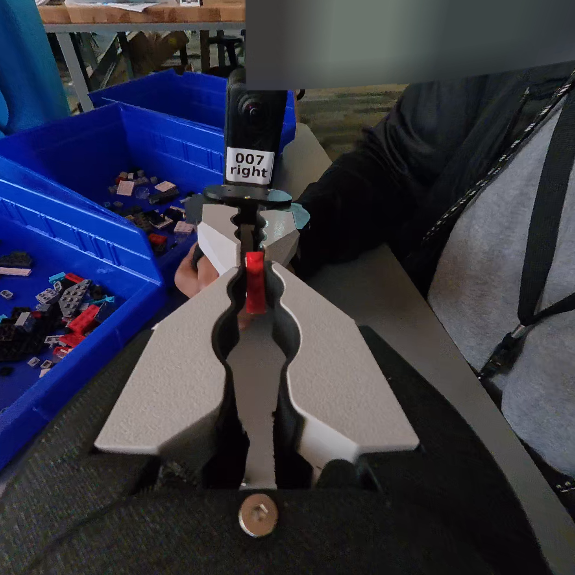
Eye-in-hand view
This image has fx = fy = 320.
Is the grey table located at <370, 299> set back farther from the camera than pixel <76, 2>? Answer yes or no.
no
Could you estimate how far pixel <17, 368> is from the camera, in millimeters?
approx. 264 mm
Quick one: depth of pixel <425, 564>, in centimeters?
approx. 4.5 cm
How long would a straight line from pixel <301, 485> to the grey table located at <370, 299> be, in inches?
approx. 8.4 in
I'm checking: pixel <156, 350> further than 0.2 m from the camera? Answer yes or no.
no
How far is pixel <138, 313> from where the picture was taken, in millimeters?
approx. 273 mm
